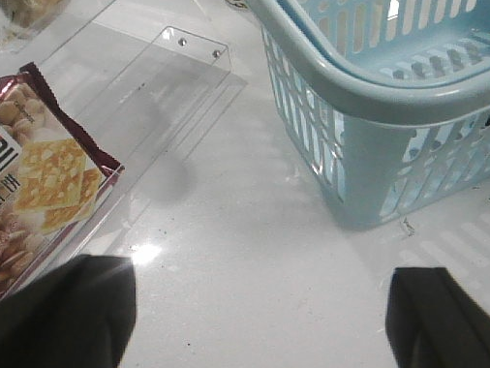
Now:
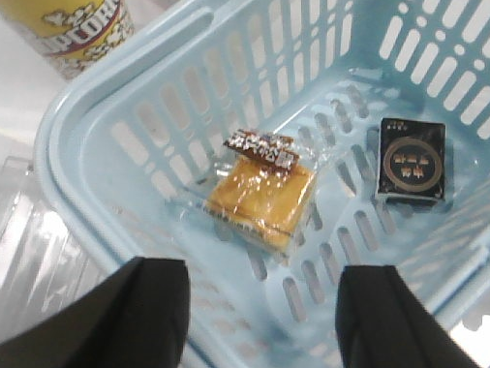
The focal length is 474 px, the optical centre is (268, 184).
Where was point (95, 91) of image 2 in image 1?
out of view
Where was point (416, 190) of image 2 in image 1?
out of view
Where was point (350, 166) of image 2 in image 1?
hidden
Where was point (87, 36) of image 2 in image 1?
out of view
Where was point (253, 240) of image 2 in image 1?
hidden
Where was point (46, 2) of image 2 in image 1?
out of view
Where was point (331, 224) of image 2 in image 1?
hidden
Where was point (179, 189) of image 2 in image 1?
hidden
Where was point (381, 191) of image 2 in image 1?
hidden
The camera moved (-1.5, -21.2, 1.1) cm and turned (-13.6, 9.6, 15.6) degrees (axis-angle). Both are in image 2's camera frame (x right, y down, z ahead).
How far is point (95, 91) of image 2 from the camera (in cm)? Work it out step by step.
Match in image 1: out of view, so can't triangulate
Depth ~ 26.6 cm
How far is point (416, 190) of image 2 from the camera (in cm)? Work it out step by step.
Match in image 1: out of view, so can't triangulate
Depth ~ 40.0 cm
